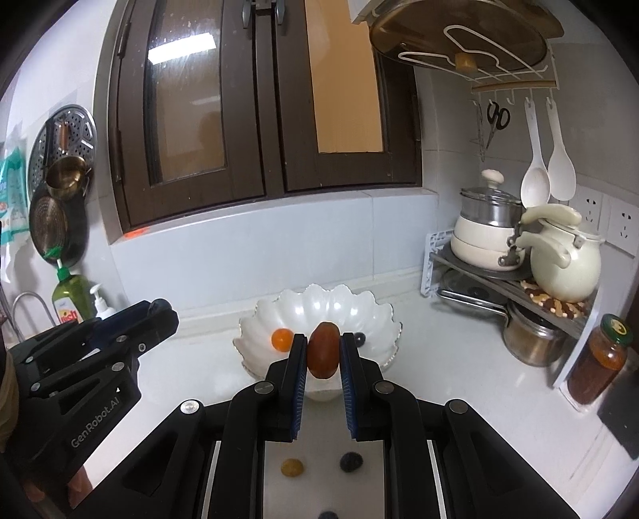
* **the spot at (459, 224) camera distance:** 0.45 metres.
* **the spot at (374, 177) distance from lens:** 0.56 metres.
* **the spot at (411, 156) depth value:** 0.56 metres.
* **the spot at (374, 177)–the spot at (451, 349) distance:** 0.42 metres.
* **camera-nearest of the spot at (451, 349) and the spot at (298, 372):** The spot at (298, 372).
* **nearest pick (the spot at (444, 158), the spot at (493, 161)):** The spot at (493, 161).
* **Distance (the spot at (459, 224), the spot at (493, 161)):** 0.18 metres.
